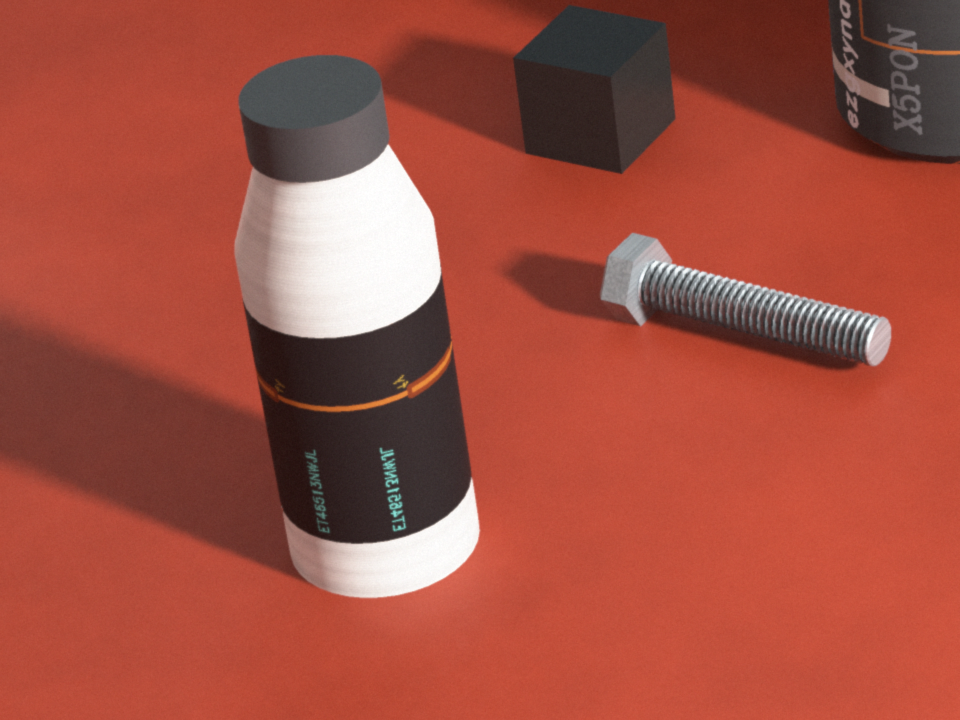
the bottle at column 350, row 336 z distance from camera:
777mm.
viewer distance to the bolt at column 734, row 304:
871mm.
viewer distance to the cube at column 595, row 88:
939mm.
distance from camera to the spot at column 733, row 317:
872mm.
